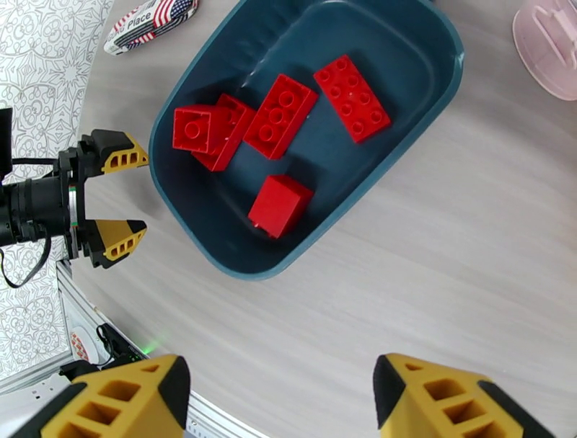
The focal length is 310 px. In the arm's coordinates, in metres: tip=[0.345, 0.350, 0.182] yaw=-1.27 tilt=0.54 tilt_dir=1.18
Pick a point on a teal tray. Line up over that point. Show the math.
Teal tray: pixel (403, 57)
Spot straight below the gripper: (375, 255)
Error right in the image ≈ 0.027 m
Error up in the image ≈ 0.159 m
Image right, in the arm's axes = (cos(yaw), sin(yaw)) = (cos(-1.27), sin(-1.27)) = (0.296, -0.955)
Image up, in the arm's axes = (-sin(yaw), cos(yaw)) = (0.955, 0.296)
Move = error right · image right + error up · image up = 0.027 · (0.296, -0.955) + 0.159 · (0.955, 0.296) = (0.160, 0.021) m
Goal = tip + move = (0.345, 0.350) + (0.160, 0.021) = (0.505, 0.371) m
Length of the move = √(0.160² + 0.021²) = 0.161 m
Lined up to begin with (within 0.02 m)? 0.161 ≥ 0.02, so no
